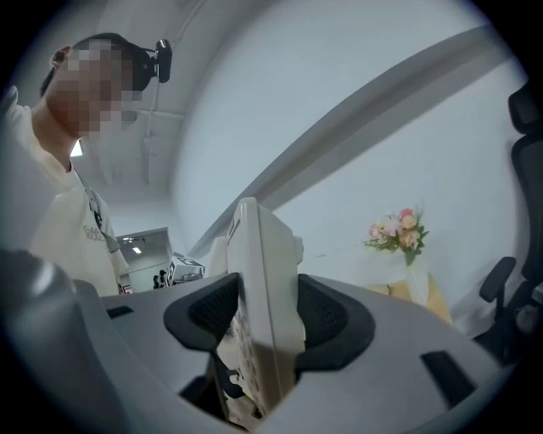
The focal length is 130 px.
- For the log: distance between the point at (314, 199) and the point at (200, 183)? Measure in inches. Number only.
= 41.9
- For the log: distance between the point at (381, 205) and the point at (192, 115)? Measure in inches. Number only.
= 78.5
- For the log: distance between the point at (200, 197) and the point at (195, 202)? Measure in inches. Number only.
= 7.4
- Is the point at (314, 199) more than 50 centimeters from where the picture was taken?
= yes
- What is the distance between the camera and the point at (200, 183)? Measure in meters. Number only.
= 1.146
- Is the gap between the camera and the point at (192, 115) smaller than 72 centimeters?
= no
